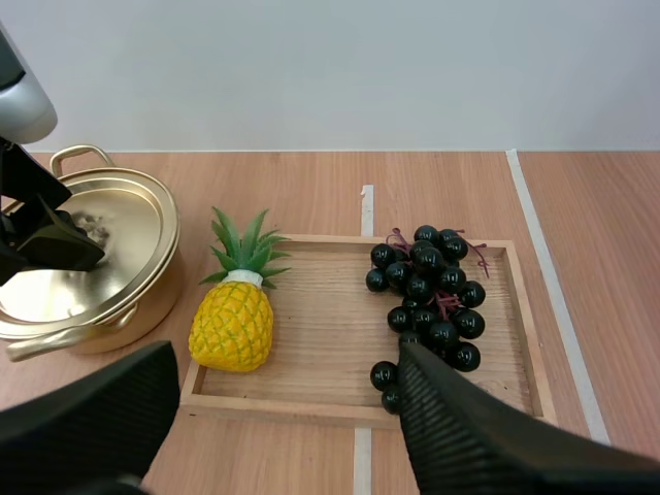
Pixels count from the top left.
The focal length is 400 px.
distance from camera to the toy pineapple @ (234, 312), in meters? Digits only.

0.280

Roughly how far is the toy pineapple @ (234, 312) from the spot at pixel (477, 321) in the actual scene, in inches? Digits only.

6.7

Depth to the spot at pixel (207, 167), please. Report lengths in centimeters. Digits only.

47.6

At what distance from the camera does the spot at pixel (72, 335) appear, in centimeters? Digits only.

25.0

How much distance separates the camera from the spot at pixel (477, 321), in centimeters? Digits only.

27.9

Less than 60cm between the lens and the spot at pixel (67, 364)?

yes

